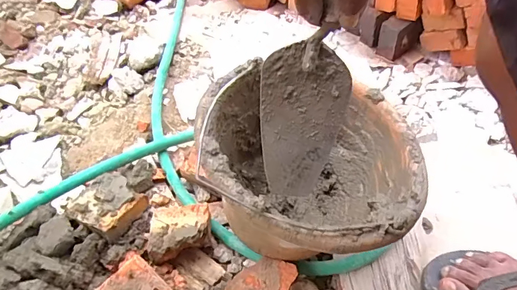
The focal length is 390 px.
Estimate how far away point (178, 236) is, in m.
0.512
